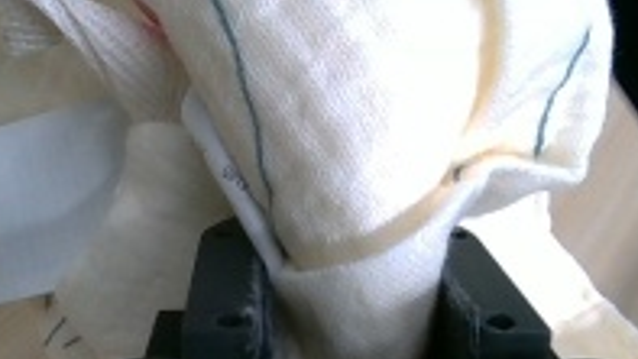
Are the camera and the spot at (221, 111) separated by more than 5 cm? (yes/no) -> Yes
